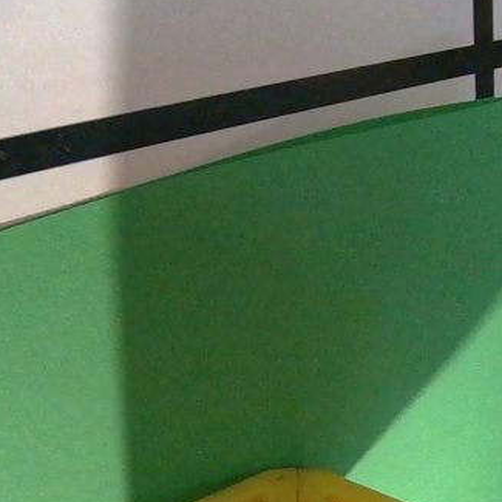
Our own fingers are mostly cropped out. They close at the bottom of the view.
Input: My fingers vs the green sheet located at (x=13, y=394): how far apart, left to right? [m]
Output: 0.031 to the left
Input: In the wrist camera image, does the gripper need to move up or down to point straight at the green sheet?
Output: up
